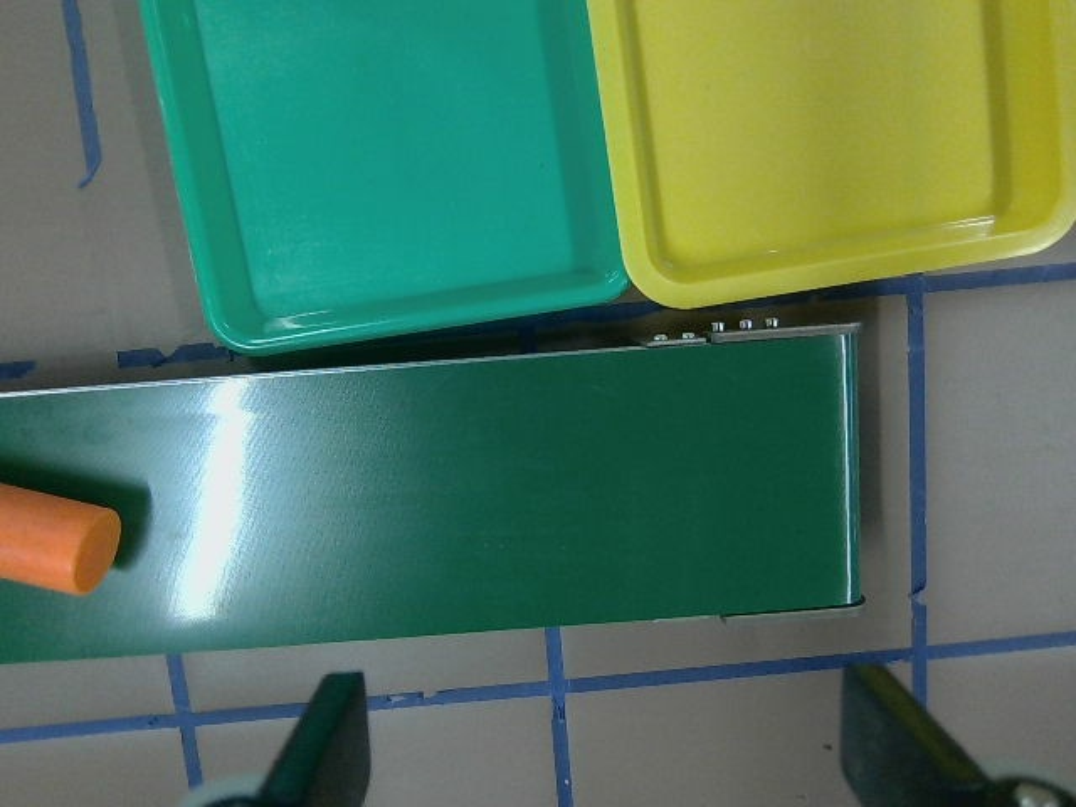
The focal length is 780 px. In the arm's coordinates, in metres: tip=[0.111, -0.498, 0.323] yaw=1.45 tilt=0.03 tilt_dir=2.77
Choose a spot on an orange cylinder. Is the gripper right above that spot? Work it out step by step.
Orange cylinder: at (58, 542)
Spot straight below the gripper: (562, 471)
Gap right in the image ≈ -0.258 m
Gap up in the image ≈ -0.027 m
Image right, in the arm's axes = (cos(yaw), sin(yaw)) = (cos(1.45), sin(1.45)) = (0.121, 0.993)
Image up, in the arm's axes = (-sin(yaw), cos(yaw)) = (-0.993, 0.121)
Move = gap right × image right + gap up × image up = -0.258 × (0.121, 0.993) + (-0.027) × (-0.993, 0.121) = (-0.004, -0.259) m
New position = tip + move = (0.111, -0.498) + (-0.004, -0.259) = (0.107, -0.757) m
Distance to move = √((-0.004)² + (-0.259)²) = 0.259 m
Lined up (within 0.02 m)? 0.259 ≥ 0.02, so no
